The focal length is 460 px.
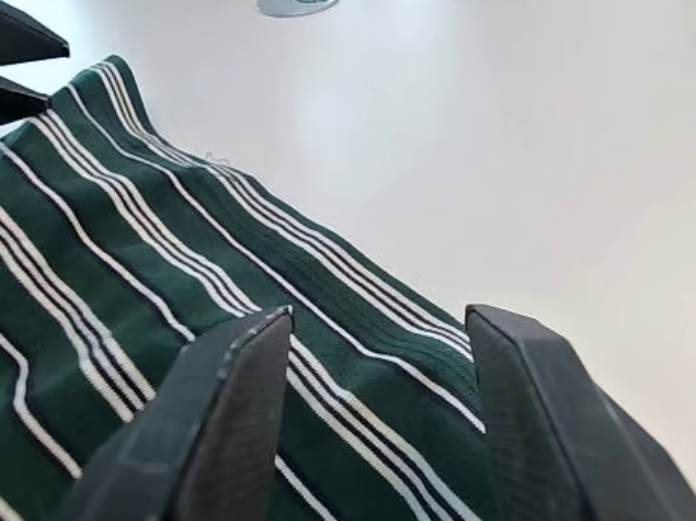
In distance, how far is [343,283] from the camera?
15.2 centimetres

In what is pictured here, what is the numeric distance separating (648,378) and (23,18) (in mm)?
291

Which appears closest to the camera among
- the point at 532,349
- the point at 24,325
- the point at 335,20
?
the point at 532,349

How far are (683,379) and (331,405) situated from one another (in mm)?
94

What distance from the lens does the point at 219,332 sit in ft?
0.26

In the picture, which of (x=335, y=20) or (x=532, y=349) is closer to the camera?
(x=532, y=349)

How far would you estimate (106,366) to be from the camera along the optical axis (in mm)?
140

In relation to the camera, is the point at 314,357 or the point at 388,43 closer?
the point at 314,357

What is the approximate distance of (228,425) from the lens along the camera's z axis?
0.213 ft

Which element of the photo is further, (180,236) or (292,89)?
(292,89)

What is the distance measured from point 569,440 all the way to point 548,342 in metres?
0.02

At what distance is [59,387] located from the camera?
135 millimetres

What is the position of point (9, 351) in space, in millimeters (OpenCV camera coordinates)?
(-108, 29, 149)

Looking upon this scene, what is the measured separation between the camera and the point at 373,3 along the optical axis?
1.083 feet

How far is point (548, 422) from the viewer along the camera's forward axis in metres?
0.06

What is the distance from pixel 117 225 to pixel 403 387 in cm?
13.1

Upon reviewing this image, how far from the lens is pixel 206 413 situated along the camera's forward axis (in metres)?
0.06

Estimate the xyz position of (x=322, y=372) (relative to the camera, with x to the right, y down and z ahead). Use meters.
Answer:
(-0.007, 0.032, 0.128)

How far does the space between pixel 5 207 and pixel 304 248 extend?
0.12 meters

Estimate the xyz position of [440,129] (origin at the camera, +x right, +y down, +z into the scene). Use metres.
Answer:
(0.042, -0.059, 0.214)

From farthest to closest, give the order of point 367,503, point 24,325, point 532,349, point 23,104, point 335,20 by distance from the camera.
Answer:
point 335,20, point 23,104, point 24,325, point 367,503, point 532,349

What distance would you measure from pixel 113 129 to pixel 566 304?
21.5 cm

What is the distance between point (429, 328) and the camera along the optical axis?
13.4 centimetres
